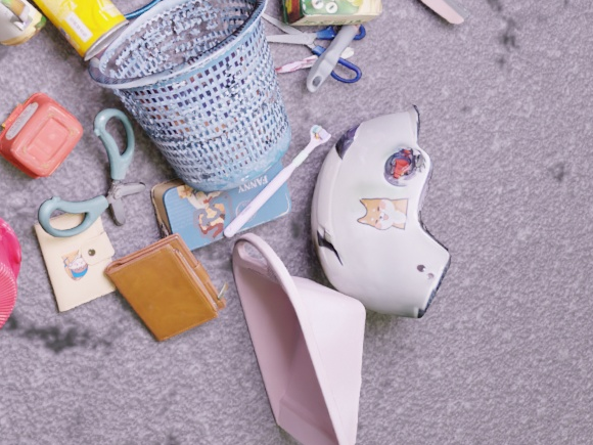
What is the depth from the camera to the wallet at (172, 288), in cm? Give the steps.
Edges: (139, 249), (195, 327)
Physical size parallel to the image plane ≈ 11.9 cm
Apparent size = √((195 − 139)² + (327 − 249)²) = 96 px
Focal length ≈ 940 px
Depth = focal length × physical size ÷ apparent size = 940 × 11.9 ÷ 96 = 116.5 cm
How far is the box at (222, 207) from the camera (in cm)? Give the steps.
Edges: (158, 222), (288, 187)
Physical size parallel to the image plane ≈ 17.5 cm
Apparent size = √((288 − 158)² + (222 − 187)²) = 135 px
Depth = focal length × physical size ÷ apparent size = 940 × 17.5 ÷ 135 = 121.9 cm
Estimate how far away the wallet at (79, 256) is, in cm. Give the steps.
Edges: (65, 213), (91, 300)
Physical size parallel to the image plane ≈ 11.3 cm
Apparent size = √((91 − 65)² + (300 − 213)²) = 91 px
Depth = focal length × physical size ÷ apparent size = 940 × 11.3 ÷ 91 = 116.7 cm
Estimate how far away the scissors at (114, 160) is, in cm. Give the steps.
Edges: (124, 113), (48, 234)
Physical size parallel to the image plane ≈ 17.2 cm
Apparent size = √((124 − 48)² + (234 − 113)²) = 143 px
Depth = focal length × physical size ÷ apparent size = 940 × 17.2 ÷ 143 = 113.1 cm
